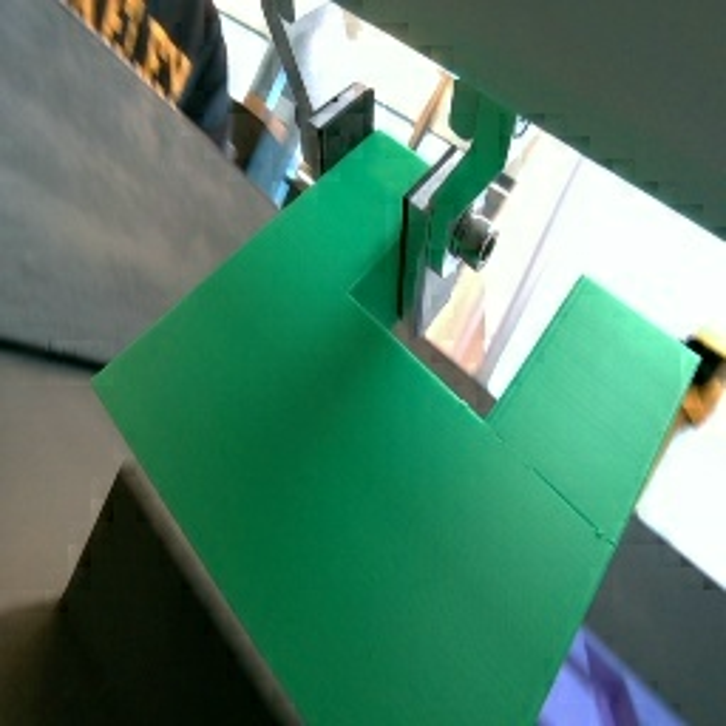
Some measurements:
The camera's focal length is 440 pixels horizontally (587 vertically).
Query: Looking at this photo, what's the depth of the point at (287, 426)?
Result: 0.094 m.
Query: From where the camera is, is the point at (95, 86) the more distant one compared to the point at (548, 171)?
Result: No.
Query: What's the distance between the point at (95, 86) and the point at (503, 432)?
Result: 0.365 m.
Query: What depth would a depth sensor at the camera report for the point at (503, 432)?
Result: 0.093 m.
